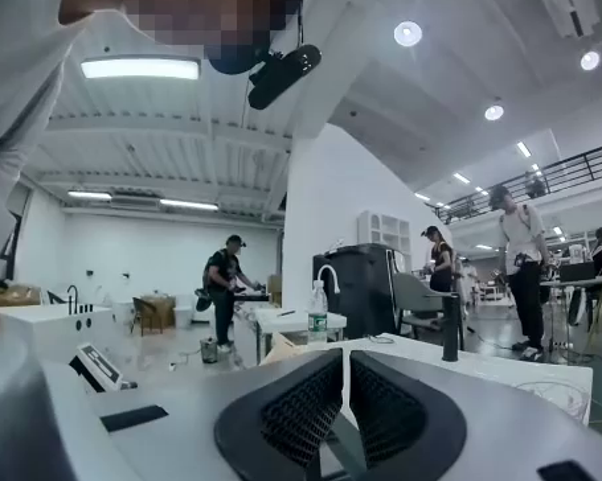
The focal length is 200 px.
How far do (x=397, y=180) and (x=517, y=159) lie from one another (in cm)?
460.4

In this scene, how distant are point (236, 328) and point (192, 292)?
3237mm

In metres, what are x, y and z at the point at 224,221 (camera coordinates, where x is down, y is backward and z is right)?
(-0.452, -4.739, -1.807)

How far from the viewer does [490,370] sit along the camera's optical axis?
10.88 inches

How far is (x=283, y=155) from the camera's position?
259.3cm

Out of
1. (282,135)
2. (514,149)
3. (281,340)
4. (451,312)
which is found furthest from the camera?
(514,149)

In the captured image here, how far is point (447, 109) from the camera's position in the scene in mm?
4183

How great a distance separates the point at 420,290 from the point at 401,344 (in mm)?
659

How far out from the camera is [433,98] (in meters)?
4.071

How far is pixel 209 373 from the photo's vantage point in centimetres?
191.4

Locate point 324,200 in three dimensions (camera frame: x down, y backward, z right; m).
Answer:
(-0.600, -2.934, 0.341)

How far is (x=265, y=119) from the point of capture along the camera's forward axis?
2.246 m

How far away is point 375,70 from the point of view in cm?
382.1

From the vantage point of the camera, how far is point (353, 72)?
129.5 centimetres

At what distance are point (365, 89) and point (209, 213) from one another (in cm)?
497.3

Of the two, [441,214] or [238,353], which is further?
[441,214]

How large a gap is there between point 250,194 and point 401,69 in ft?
15.235

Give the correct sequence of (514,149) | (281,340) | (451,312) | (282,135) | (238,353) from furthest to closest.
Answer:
(514,149) → (282,135) → (238,353) → (451,312) → (281,340)

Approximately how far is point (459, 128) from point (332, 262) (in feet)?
21.240

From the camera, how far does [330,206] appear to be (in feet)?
9.666

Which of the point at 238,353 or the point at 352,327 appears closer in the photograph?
the point at 352,327

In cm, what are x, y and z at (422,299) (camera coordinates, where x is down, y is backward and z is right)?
(37.9, -108.4, 76.5)

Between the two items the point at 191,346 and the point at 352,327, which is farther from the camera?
the point at 191,346
